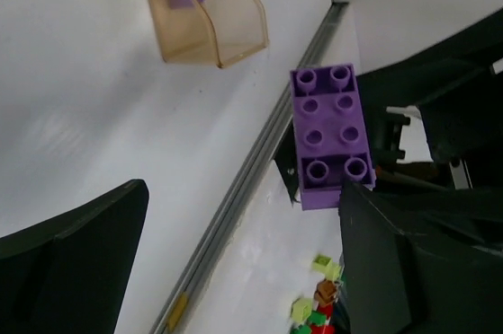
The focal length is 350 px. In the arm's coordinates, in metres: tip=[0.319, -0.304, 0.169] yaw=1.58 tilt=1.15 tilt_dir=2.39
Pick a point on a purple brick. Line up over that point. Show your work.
Purple brick: pixel (333, 152)
Going straight down, the gripper lands at: (41, 154)
Offset right in the picture ≈ 0.031 m
Offset up in the picture ≈ 0.015 m
Picture right, in the arm's axes = (cos(yaw), sin(yaw)) = (cos(1.58), sin(1.58)) = (-0.009, 1.000)
Picture up, in the arm's axes = (-sin(yaw), cos(yaw)) = (-1.000, -0.009)
Move = offset right * picture right + offset up * picture up = 0.031 * (-0.009, 1.000) + 0.015 * (-1.000, -0.009) = (-0.015, 0.031) m
New position = tip + move = (0.319, -0.304) + (-0.015, 0.031) = (0.304, -0.273) m
Length of the move = sqrt((-0.015)^2 + 0.031^2) = 0.034 m
Lined up before the move (within 0.02 m)? 0.034 >= 0.02, so no
